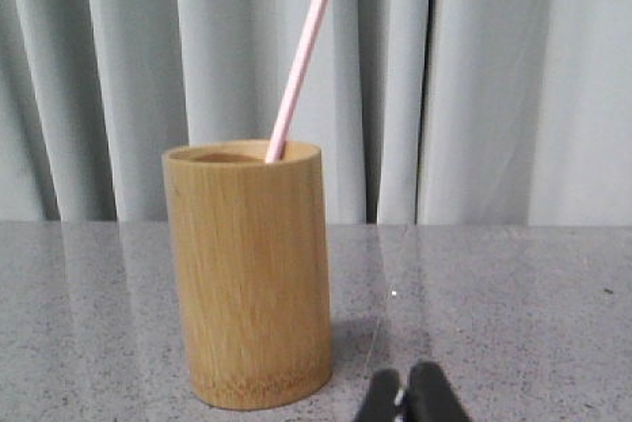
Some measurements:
Find the yellow-brown bamboo holder. Give the pixel, then the depth in cm. -> (250, 273), 32.7 cm
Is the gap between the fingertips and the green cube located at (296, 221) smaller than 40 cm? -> I don't see any green cube in this image.
How far must the fingertips go to be at the pale pink chopstick? -> Something like 30.5 cm.
